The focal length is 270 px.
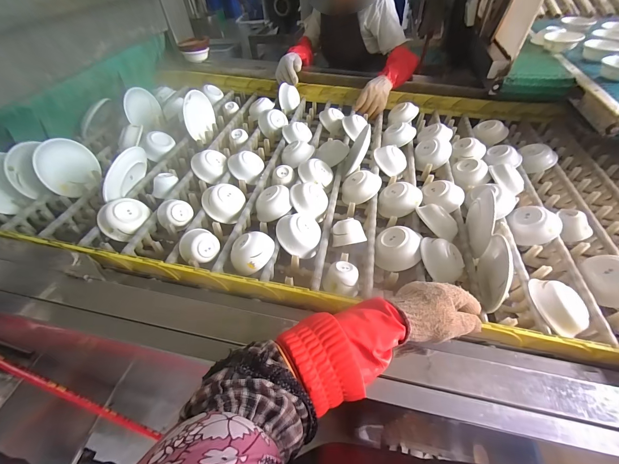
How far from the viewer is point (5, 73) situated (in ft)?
2.05

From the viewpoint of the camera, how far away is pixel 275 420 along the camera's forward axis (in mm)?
229

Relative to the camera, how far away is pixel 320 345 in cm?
31.1

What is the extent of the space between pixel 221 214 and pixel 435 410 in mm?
561

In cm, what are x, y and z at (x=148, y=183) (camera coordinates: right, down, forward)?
(-44.6, -13.5, 74.0)

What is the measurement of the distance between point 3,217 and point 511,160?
136.5cm

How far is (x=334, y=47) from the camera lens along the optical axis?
1204 mm

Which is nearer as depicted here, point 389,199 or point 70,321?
point 389,199

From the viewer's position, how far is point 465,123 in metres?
0.95

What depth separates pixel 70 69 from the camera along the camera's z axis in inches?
29.59

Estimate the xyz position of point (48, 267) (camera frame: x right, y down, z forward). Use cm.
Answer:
(-54.3, 7.3, 55.4)

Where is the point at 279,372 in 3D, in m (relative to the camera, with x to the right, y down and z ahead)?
(-0.030, 0.140, 0.265)

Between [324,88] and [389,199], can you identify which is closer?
[389,199]

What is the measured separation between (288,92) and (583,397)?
1.06 metres

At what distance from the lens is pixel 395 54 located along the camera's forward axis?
1.02 meters

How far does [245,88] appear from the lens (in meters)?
1.13

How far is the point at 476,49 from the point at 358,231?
39.52 inches

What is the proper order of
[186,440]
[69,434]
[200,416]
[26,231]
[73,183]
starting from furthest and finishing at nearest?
1. [69,434]
2. [73,183]
3. [26,231]
4. [200,416]
5. [186,440]

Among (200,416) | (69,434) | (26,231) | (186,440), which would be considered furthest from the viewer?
(69,434)

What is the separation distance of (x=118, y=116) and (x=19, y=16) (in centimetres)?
38.6

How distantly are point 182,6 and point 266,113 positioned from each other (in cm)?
67.2

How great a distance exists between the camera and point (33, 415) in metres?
0.80

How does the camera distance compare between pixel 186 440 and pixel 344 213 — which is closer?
pixel 186 440
